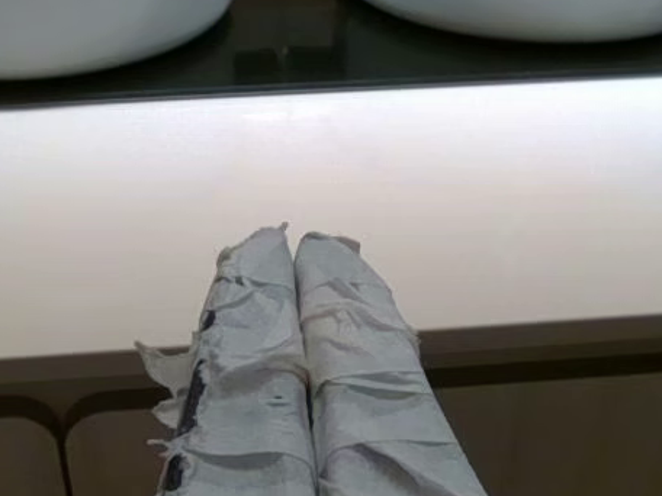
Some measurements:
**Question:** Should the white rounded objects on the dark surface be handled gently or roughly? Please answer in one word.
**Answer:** Gently

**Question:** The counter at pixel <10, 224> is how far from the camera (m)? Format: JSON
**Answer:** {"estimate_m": 0.530}

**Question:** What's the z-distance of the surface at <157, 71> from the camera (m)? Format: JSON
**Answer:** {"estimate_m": 0.714}

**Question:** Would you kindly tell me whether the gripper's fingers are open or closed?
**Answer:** The gripper's fingers are closed, or very nearly so.

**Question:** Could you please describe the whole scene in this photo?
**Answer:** Two gripper fingers wrapped in worn, pale tape point toward a wide white panel or edge. Above it is a dark, glossy surface on which the lower parts of two white, rounded objects can be seen. Below the white band is a shadowed brownish area with rounded shapes at the left.

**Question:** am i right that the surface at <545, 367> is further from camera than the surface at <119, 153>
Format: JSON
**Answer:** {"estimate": false}

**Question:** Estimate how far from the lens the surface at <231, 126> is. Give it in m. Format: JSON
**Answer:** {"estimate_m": 0.640}

